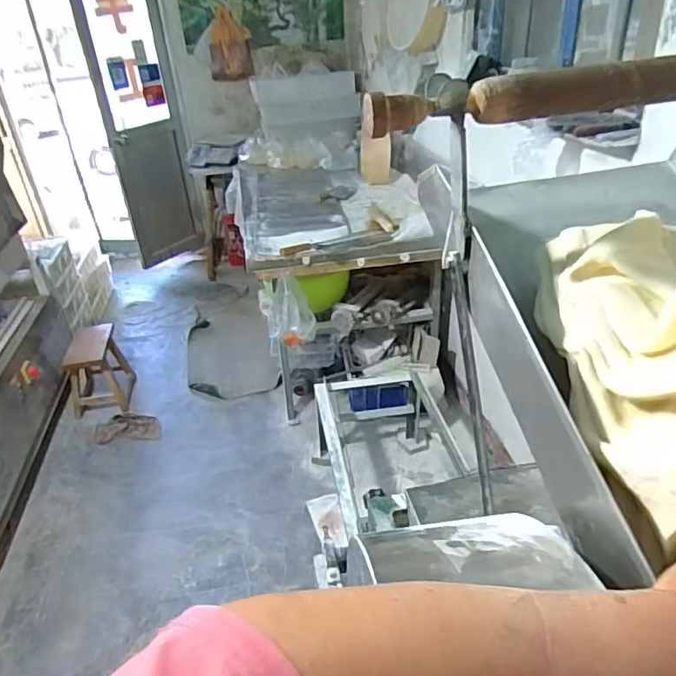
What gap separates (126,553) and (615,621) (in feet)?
5.480

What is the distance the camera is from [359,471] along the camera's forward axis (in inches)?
76.31

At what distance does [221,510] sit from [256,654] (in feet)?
5.633

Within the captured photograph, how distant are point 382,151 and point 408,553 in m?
2.146

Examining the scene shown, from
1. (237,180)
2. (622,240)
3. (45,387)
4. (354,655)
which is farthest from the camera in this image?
(237,180)

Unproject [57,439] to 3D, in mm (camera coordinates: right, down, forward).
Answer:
(-1107, 399, 2113)

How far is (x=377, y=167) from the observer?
7.536 ft

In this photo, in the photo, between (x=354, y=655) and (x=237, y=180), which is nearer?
(x=354, y=655)

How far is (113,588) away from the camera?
1513mm

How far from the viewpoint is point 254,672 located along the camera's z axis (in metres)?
0.194

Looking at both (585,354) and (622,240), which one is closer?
(585,354)

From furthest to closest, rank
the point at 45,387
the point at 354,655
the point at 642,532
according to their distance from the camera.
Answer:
the point at 45,387 > the point at 642,532 > the point at 354,655

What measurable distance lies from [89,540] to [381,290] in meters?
1.316

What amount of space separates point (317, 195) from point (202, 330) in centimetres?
103.0

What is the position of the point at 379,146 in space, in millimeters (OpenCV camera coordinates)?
(171, -788, 2279)

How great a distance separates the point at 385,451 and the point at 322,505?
328 millimetres

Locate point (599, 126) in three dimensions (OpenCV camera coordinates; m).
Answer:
(0.522, -0.423, 1.119)

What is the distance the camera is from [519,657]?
208mm

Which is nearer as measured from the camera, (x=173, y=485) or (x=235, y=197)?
(x=173, y=485)

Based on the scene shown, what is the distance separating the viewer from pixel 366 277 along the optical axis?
223.5 cm

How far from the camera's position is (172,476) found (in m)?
1.904

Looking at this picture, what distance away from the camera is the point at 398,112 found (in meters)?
0.401

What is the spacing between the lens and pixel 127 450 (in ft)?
6.562
